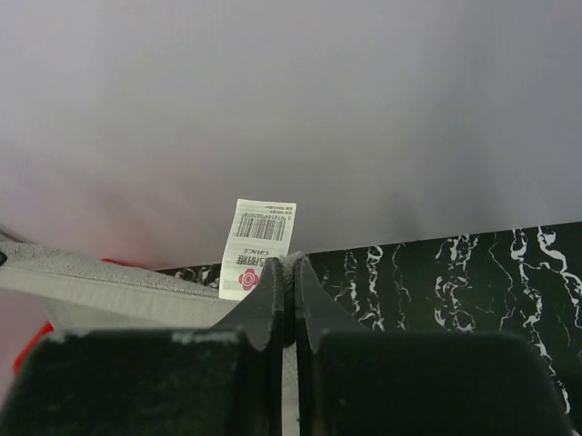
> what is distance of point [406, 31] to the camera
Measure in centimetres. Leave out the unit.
32.0
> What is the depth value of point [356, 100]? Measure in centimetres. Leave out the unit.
38.9
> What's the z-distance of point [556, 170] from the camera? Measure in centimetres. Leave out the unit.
43.9
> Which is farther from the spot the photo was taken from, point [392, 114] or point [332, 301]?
point [392, 114]
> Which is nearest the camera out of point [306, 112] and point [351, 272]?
point [306, 112]
